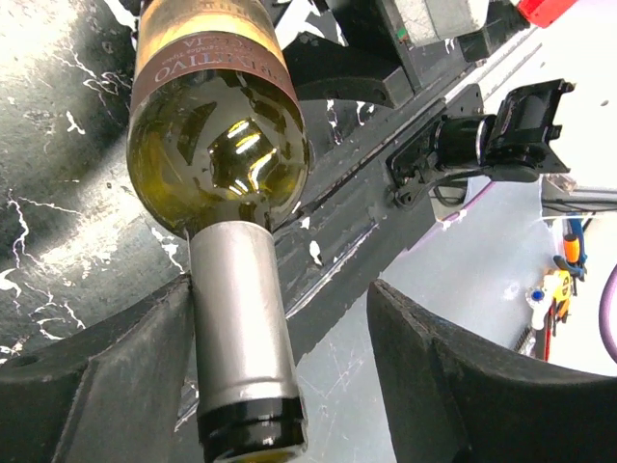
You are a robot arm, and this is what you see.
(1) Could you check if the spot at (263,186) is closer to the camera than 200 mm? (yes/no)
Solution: Yes.
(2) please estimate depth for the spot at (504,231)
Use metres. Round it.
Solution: Around 0.67 m.
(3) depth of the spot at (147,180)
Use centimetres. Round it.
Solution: The spot at (147,180) sits about 14 cm away.
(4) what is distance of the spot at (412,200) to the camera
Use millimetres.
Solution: I'd say 492 mm.
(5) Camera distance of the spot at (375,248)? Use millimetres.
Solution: Looks like 470 mm.
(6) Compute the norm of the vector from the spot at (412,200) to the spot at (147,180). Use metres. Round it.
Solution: They're about 0.39 m apart.
